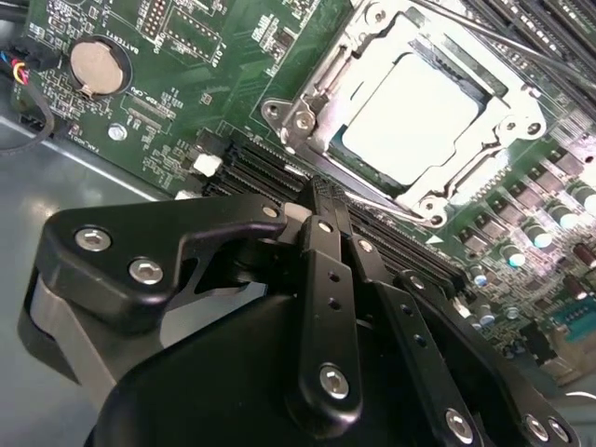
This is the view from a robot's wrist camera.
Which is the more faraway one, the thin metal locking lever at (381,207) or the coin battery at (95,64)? The thin metal locking lever.
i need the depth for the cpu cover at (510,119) 14.5 cm, roughly.
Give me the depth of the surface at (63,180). Around 15.2 cm.
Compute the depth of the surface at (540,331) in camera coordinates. About 20.9 cm from the camera.
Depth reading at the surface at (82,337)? I'd estimate 6.5 cm.
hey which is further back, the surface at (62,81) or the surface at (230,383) The surface at (62,81) is the farther one.
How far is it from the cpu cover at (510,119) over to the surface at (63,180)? 18.3 cm
